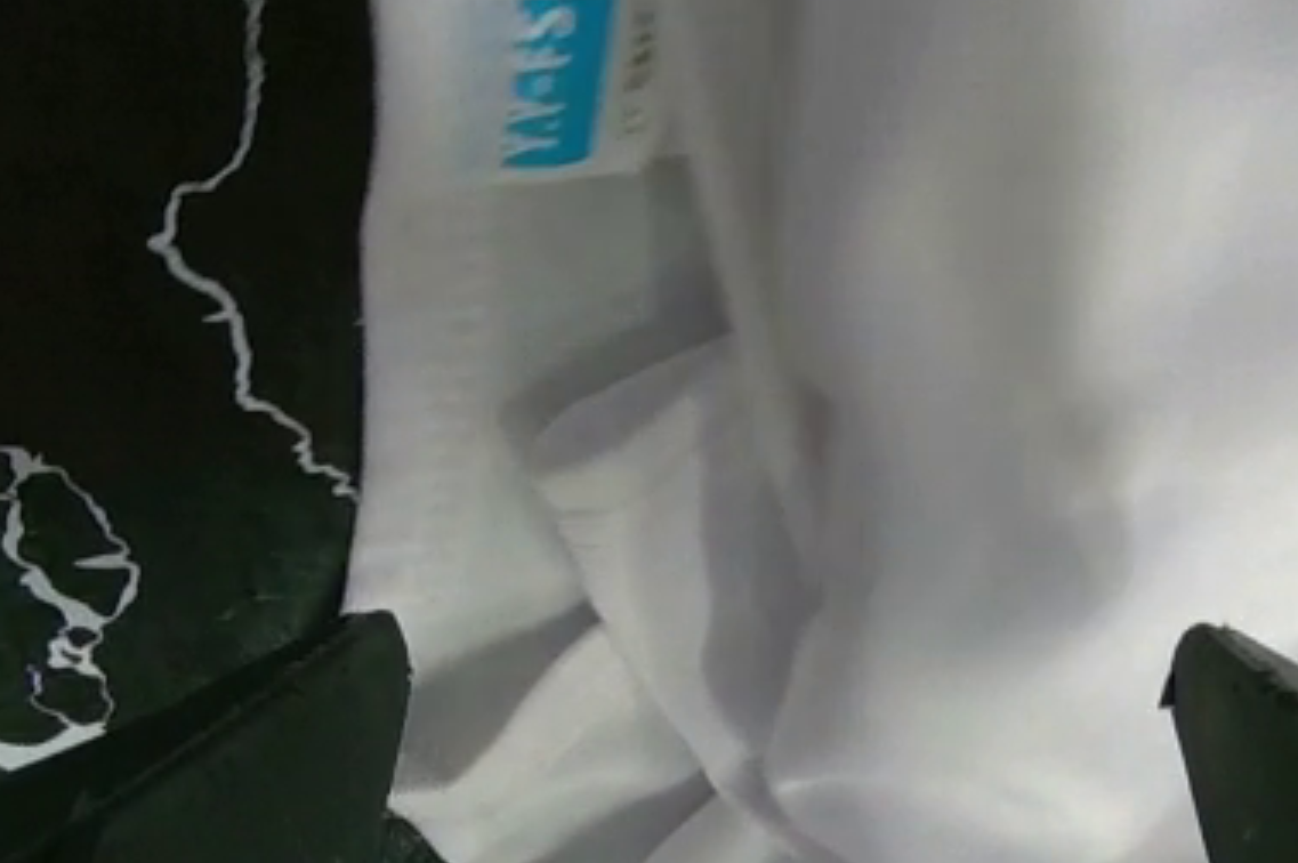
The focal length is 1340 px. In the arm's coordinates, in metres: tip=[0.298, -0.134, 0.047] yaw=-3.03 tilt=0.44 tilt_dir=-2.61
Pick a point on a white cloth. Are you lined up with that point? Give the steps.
White cloth: at (1296, 97)
Spot straight below the gripper: (710, 502)
Offset right in the picture ~ 0.049 m
Offset up in the picture ~ 0.059 m
Picture right, in the arm's axes = (cos(yaw), sin(yaw)) = (cos(-3.03), sin(-3.03)) = (-0.994, -0.111)
Picture up, in the arm's axes = (-sin(yaw), cos(yaw)) = (0.111, -0.994)
Move = offset right * picture right + offset up * picture up = 0.049 * (-0.994, -0.111) + 0.059 * (0.111, -0.994) = (-0.042, -0.064) m
Target = tip + move = (0.298, -0.134) + (-0.042, -0.064) = (0.256, -0.198) m
Distance to move = sqrt((-0.042)**2 + (-0.064)**2) = 0.077 m
Lined up (within 0.02 m)? 0.077 >= 0.02, so no
